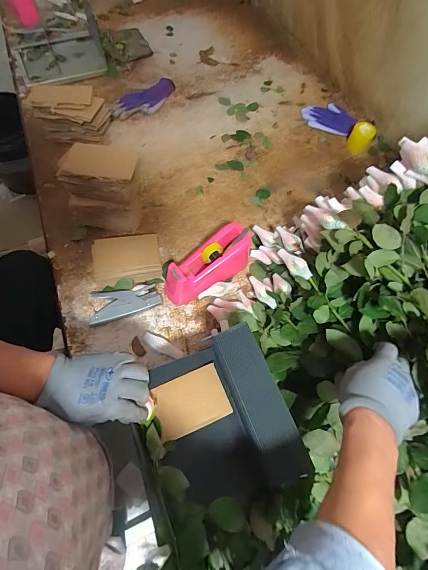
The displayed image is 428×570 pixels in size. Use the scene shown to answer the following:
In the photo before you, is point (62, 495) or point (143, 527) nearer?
point (62, 495)

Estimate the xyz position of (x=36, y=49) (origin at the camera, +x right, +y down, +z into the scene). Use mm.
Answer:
(-550, -731, 905)

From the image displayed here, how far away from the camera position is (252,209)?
31.53 inches

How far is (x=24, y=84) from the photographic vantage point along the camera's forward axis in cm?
86.1

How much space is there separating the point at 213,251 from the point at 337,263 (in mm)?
241

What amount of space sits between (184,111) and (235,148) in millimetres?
209

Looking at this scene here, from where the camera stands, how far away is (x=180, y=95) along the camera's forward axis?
0.934 meters

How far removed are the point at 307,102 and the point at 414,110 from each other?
1.011ft

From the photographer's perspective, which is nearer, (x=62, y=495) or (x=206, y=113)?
(x=62, y=495)

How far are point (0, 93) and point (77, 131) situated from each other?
95.4cm

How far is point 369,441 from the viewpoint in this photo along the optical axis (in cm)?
33.9

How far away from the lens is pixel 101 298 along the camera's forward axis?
2.206 ft

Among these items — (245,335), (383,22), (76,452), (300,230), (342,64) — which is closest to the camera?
(76,452)

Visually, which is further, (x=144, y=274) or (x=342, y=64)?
(x=342, y=64)

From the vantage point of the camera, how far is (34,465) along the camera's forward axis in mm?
280

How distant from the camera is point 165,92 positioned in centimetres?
90.9

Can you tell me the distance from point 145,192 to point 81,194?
179 mm

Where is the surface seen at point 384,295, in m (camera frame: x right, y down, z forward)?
(0.261, 0.014, 0.484)

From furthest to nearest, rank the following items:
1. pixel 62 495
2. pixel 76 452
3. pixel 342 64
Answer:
pixel 342 64 → pixel 76 452 → pixel 62 495

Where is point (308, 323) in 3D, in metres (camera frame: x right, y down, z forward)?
(0.179, 0.071, 0.601)

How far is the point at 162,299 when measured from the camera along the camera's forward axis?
26.73 inches

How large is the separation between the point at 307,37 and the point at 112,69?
70.1 centimetres

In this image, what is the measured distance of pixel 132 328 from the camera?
26.21 inches
